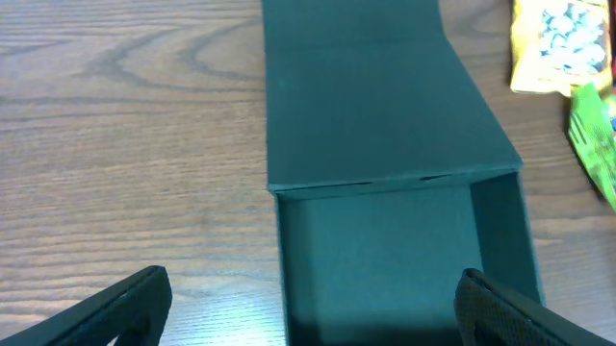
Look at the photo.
From where the picture was taken, the spot at (456, 158) is about 248 millimetres away.
Of the spot at (276, 44) and the spot at (352, 331), the camera is farther from the spot at (276, 44).
Along the camera's viewing axis, the spot at (305, 256) is 307 millimetres out.
